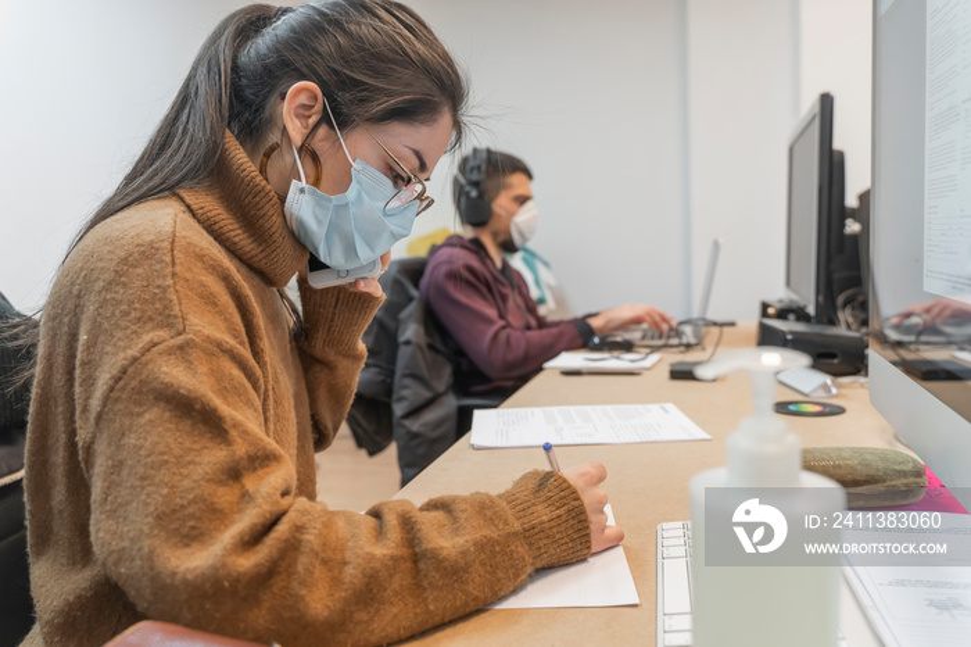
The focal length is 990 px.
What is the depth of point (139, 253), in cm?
79.4
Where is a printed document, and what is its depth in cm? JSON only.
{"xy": [583, 425], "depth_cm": 121.5}
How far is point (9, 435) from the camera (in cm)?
114.8
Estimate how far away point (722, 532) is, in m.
0.661
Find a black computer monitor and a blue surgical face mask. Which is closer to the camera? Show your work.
Black computer monitor: at (813, 213), depth: about 153.3 cm
Blue surgical face mask: at (348, 215), depth: about 101.2 cm
Depths: 101.2 < 153.3
Closer: blue surgical face mask
